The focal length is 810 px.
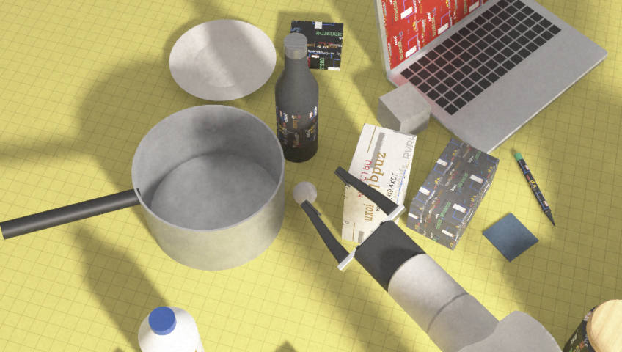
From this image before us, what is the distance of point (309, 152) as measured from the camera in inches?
46.80

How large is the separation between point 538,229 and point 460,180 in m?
0.140

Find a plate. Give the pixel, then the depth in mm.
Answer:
(222, 59), 1306 mm

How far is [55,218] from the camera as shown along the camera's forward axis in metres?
1.000

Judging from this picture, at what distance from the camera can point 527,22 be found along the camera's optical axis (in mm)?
1338

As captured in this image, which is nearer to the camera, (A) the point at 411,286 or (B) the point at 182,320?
(A) the point at 411,286

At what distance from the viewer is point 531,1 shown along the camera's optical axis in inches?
53.74

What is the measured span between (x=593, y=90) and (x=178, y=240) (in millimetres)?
692

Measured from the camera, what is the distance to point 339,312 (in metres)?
1.074

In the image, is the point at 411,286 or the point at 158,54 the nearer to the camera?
the point at 411,286

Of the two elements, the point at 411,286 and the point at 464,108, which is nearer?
the point at 411,286

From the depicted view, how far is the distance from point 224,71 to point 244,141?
17.6 centimetres

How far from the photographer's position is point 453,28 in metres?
1.329

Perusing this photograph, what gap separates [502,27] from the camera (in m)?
1.332

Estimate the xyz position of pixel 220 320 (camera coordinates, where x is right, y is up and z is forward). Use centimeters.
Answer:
(-11.9, -19.1, 106.7)

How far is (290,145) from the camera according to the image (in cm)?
116.8

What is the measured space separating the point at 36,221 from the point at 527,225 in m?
0.660

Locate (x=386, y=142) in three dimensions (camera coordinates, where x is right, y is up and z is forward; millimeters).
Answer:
(96, 42, 1031)
